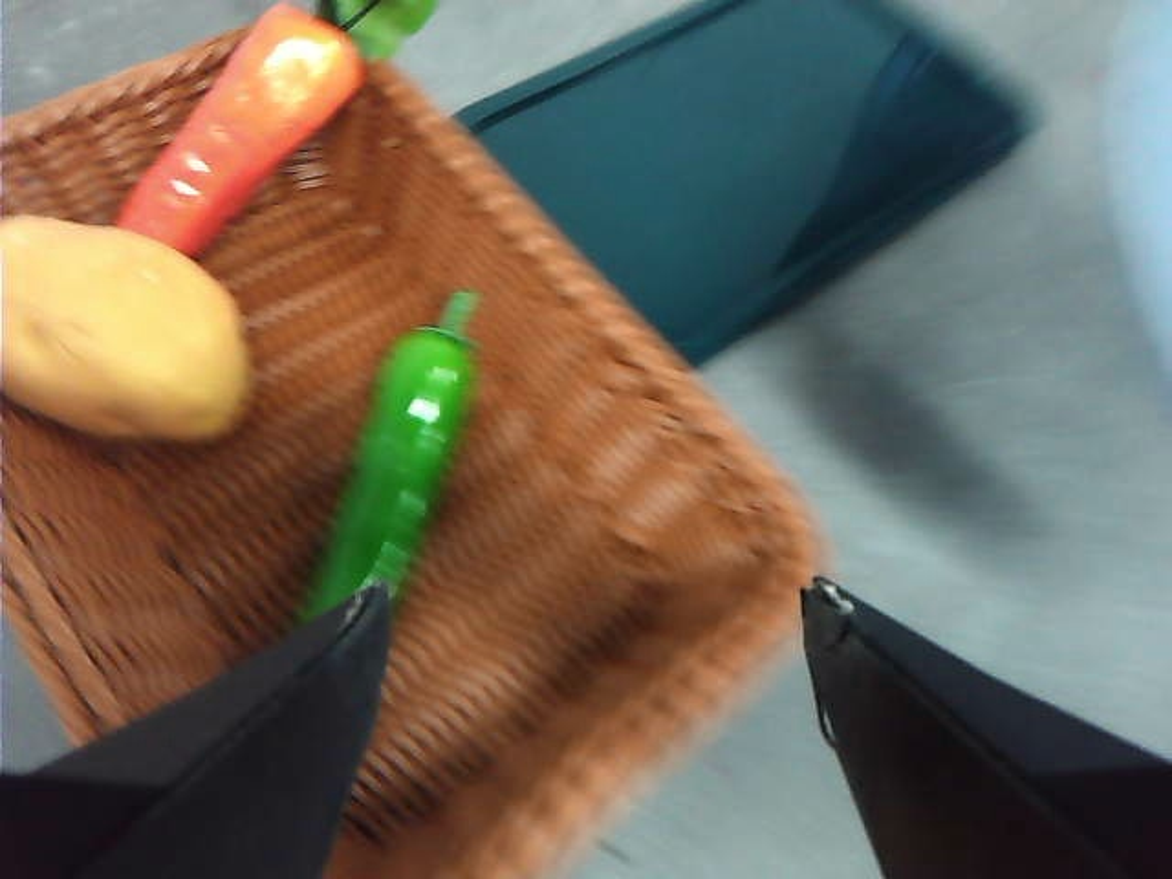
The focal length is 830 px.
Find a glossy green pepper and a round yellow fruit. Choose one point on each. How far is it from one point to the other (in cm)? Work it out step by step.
Glossy green pepper: pixel (394, 469), depth ≈ 27.3 cm
Round yellow fruit: pixel (112, 347), depth ≈ 26.0 cm
Gap in the image plane ≈ 9.2 cm
Depth gap = 27.3 - 26.0 = 1.3 cm
Total distance = √(gap in the image plane² + depth gap²) = √(9.2² + 1.3²) = 9.3 cm
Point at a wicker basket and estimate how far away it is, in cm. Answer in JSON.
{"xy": [605, 456], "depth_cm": 29.6}
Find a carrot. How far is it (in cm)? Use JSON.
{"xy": [240, 119], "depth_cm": 30.7}
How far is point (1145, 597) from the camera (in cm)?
31.6
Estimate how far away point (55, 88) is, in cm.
37.6
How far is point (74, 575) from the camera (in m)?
0.24
